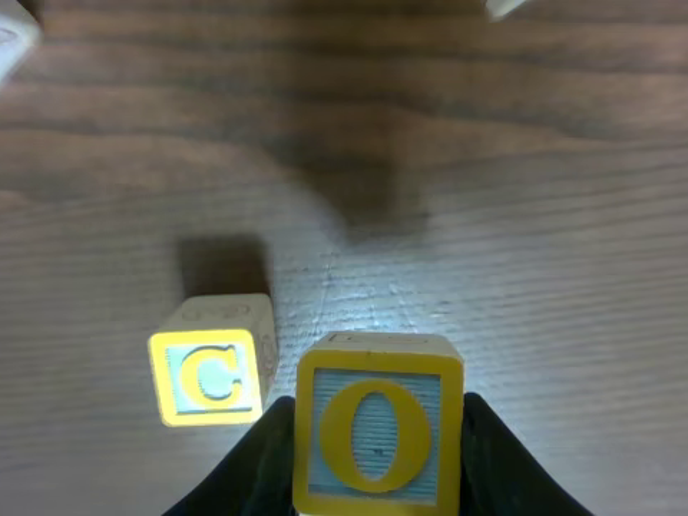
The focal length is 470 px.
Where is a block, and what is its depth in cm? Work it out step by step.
Position in the image: (380, 387)
Endpoints: (295, 421), (460, 427)
Size in pixels = √((460 - 295)² + (427 - 421)²) = 165 px
True size ≈ 2.9 cm
Depth = focal length · true size / size in pixels = 470 · 2.9 / 165 = 8.3 cm
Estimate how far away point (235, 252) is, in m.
0.155
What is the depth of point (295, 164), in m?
0.149
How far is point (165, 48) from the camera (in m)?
0.139
